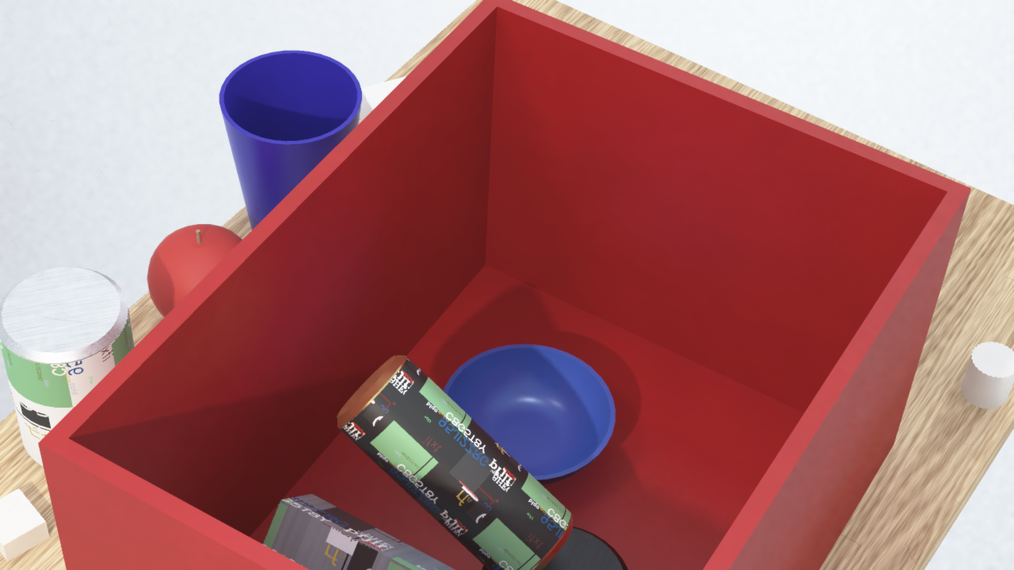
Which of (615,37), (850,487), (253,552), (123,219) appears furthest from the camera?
(123,219)

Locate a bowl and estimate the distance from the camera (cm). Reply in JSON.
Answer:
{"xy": [537, 407], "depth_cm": 117.6}

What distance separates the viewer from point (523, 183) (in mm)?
1191

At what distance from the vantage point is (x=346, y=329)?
1106 mm

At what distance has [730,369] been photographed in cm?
119.8

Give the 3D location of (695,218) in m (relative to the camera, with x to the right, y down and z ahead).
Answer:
(0.112, -0.040, 1.128)

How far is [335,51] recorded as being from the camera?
276.8cm

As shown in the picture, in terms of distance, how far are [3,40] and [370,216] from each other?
1833mm

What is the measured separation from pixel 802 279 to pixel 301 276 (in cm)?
29.7

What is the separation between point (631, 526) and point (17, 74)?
1.815m

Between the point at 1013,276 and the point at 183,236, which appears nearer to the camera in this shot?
the point at 183,236

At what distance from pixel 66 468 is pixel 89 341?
198 millimetres

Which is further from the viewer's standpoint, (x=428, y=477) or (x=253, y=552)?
(x=428, y=477)

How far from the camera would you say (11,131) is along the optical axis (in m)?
2.624

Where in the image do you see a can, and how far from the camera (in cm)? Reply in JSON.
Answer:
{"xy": [60, 343], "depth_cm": 106.0}

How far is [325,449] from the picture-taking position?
115.2cm

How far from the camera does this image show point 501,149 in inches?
46.53

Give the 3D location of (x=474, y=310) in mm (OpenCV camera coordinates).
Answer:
(-21, 17, 1235)

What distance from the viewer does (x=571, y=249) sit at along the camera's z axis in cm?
120.7
